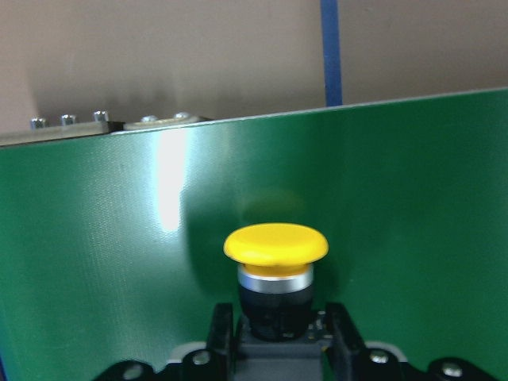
In gripper terms, how much left/right and up/down until the tool tip points at the yellow-capped button? Give it in metres. Reply in plain English. -> To face the yellow-capped button head-on, the hand should translate 0.007 m left and 0.037 m up.
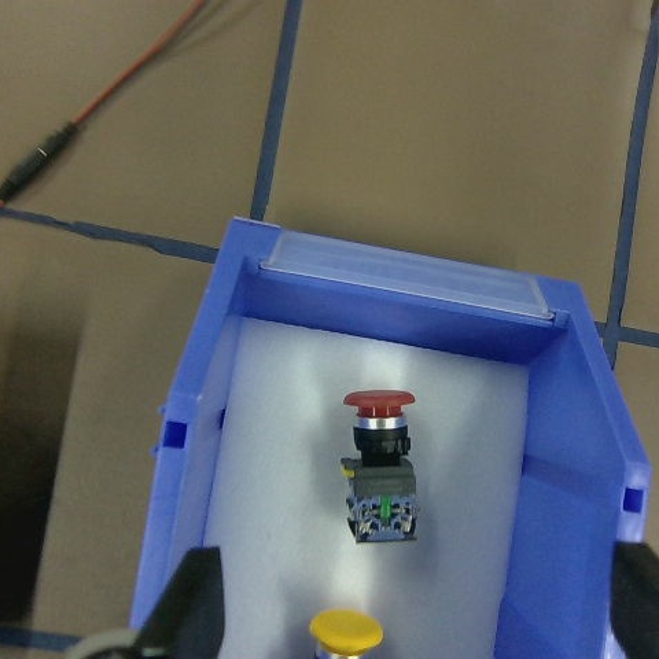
In gripper terms, how much left/right and up/down until the tool tip points at the yellow-capped button at (x=346, y=632)? Give it in metres. Reply in plain English. -> To face the yellow-capped button at (x=346, y=632) head-on, the hand should translate 0.023 m left and 0.113 m down.
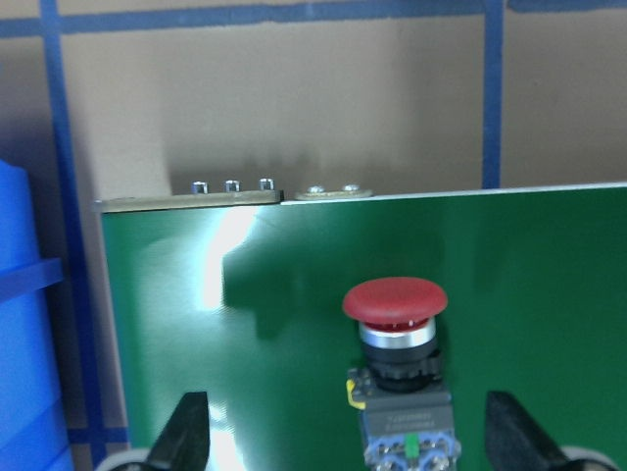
In gripper terms, how much left/right and up/down until the tool tip points at the red button? Give it in metres. Reply in plain English. -> To face the red button head-on, the hand should translate 0.021 m right and 0.029 m up.
